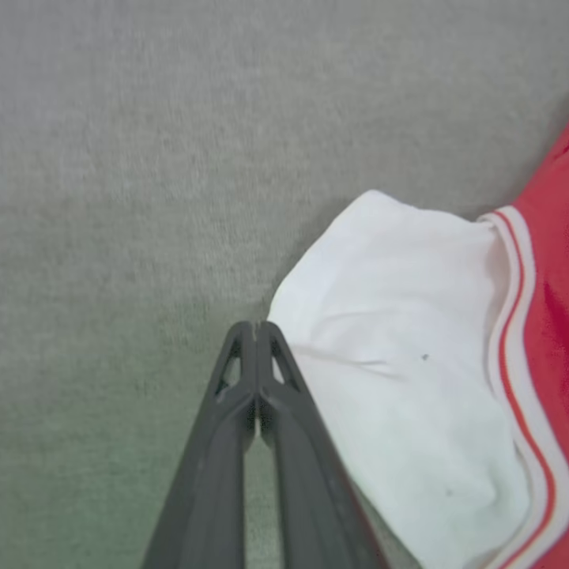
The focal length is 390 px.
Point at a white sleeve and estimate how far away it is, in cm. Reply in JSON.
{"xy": [402, 380], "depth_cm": 13.7}
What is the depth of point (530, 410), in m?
0.139
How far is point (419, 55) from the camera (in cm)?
20.1
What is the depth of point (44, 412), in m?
0.134
